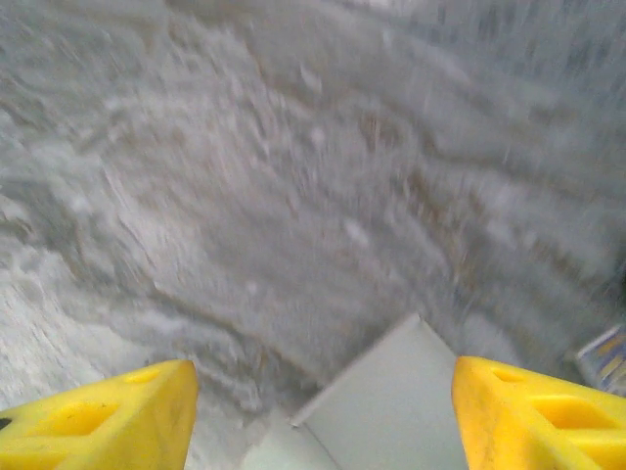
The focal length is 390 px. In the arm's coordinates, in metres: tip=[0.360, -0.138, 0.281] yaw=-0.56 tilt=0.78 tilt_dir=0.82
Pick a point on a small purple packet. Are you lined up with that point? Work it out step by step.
Small purple packet: at (608, 357)
Spot straight below the gripper: (269, 366)
Error right in the picture ≈ 0.322 m
Error up in the picture ≈ 0.006 m
Picture right, in the arm's axes = (cos(yaw), sin(yaw)) = (cos(-0.56), sin(-0.56)) = (0.847, -0.531)
Picture up, in the arm's axes = (-sin(yaw), cos(yaw)) = (0.531, 0.847)
Move = error right * picture right + error up * picture up = 0.322 * (0.847, -0.531) + 0.006 * (0.531, 0.847) = (0.276, -0.166) m
New position = tip + move = (0.360, -0.138) + (0.276, -0.166) = (0.636, -0.304) m
Distance to move = sqrt(0.276^2 + (-0.166)^2) = 0.322 m
Lined up (within 0.02 m)? 0.322 >= 0.02, so no
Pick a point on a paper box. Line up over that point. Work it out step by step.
Paper box: at (391, 411)
Spot straight below the gripper: (269, 366)
Error right in the picture ≈ 0.110 m
Error up in the picture ≈ -0.038 m
Picture right, in the arm's axes = (cos(yaw), sin(yaw)) = (cos(-0.56), sin(-0.56)) = (0.847, -0.531)
Picture up, in the arm's axes = (-sin(yaw), cos(yaw)) = (0.531, 0.847)
Move = error right * picture right + error up * picture up = 0.110 * (0.847, -0.531) + (-0.038) * (0.531, 0.847) = (0.073, -0.091) m
New position = tip + move = (0.360, -0.138) + (0.073, -0.091) = (0.433, -0.229) m
Distance to move = sqrt(0.073^2 + (-0.091)^2) = 0.117 m
Lined up before the move (within 0.02 m)? 0.117 >= 0.02, so no
